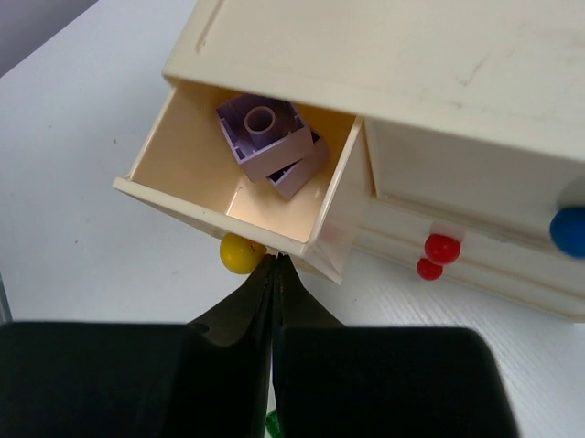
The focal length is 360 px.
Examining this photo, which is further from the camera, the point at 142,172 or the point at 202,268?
the point at 202,268

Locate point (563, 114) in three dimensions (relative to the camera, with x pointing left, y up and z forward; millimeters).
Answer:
(-68, 26, 90)

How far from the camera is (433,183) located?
14.0 centimetres

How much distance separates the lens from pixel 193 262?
376mm

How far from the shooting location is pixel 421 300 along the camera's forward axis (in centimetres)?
30.7

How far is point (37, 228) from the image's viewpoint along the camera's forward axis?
1.472 feet

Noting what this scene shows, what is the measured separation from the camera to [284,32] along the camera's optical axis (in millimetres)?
121

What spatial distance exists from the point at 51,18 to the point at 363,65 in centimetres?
66.8

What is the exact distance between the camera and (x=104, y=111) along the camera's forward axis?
1.558ft

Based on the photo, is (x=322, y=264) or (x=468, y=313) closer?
(x=322, y=264)

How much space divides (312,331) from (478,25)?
0.110m

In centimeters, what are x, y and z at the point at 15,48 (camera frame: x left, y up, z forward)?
(44.4, 27.2, 57.1)

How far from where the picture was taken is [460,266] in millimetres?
252

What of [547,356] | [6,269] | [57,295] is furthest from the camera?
[6,269]

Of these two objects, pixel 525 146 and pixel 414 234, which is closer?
pixel 525 146

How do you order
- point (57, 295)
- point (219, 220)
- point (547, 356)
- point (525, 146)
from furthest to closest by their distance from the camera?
point (57, 295), point (547, 356), point (219, 220), point (525, 146)

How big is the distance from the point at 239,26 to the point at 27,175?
49.0 cm

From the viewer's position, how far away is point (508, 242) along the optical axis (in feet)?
0.524

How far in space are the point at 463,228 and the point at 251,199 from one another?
0.348ft

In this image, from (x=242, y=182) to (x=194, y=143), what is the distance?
0.143ft

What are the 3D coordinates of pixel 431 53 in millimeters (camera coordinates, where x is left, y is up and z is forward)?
(-41, 49, 105)

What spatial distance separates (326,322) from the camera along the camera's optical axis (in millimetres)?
83

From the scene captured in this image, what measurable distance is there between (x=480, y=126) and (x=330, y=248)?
0.063m
